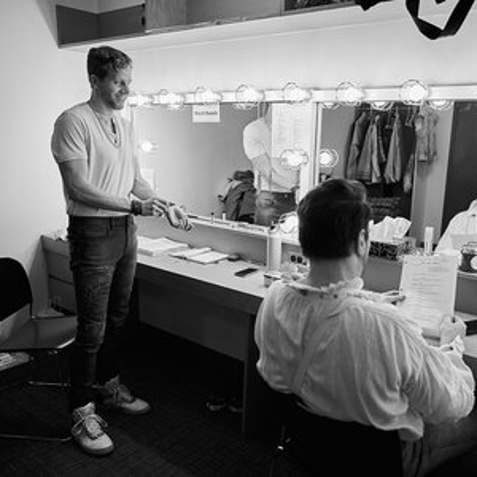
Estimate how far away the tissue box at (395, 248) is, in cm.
210.4
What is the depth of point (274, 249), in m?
2.34
